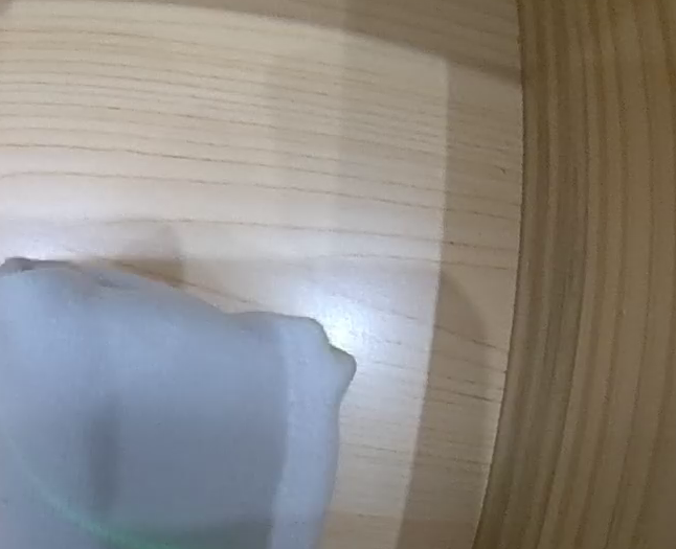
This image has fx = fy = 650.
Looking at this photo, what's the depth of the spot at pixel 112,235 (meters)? About 0.117 meters from the camera.
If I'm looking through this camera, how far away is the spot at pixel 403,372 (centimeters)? Depth: 13.0 centimeters.
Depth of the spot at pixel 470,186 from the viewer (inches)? That's 5.5 inches.
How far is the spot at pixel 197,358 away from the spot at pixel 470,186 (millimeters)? Estimated: 82 millimeters.
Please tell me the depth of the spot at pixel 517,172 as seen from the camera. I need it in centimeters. Roughly 14.2 centimeters.
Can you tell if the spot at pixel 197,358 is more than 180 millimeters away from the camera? no
